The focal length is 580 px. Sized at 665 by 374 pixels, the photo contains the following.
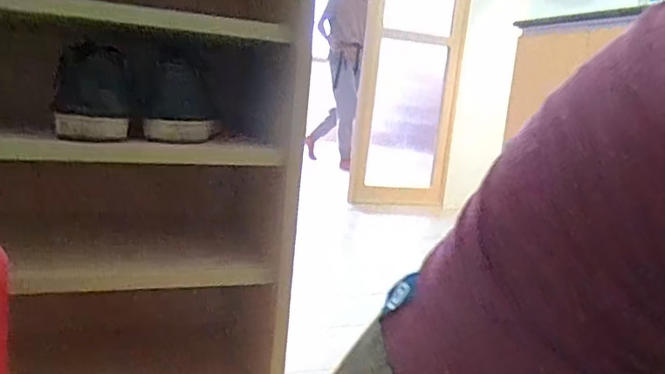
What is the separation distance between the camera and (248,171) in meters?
0.738

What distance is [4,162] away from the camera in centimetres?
62.9

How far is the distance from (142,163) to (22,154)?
126 mm

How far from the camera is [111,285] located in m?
0.699

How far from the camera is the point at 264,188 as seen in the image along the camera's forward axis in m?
0.776

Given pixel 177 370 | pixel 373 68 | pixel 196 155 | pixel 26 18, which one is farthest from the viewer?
pixel 373 68

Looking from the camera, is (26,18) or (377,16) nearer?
(26,18)

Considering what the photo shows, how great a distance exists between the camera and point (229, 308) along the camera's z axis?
77.6cm

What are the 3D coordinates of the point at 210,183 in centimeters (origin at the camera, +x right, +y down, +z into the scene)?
(-15.5, -0.5, 74.0)

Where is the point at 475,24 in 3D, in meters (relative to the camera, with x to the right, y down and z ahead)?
(0.668, -0.758, 2.723)

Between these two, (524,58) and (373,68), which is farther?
(373,68)

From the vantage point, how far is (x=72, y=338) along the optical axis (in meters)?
0.712

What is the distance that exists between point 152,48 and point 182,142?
12.0 centimetres

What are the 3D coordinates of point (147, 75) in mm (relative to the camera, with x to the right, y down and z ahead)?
(-256, -155, 807)

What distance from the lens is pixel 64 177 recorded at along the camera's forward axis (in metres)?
0.674

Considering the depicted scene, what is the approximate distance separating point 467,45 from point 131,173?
2.315 metres

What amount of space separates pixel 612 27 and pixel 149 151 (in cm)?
175.9

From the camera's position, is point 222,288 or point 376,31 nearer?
point 222,288

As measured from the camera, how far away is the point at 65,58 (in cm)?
75.0

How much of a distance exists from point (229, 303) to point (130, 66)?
342 millimetres

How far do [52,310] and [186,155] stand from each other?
0.784ft

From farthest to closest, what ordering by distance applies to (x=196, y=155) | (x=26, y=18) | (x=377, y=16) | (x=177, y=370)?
(x=377, y=16), (x=177, y=370), (x=196, y=155), (x=26, y=18)

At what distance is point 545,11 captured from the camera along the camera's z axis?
2446 millimetres
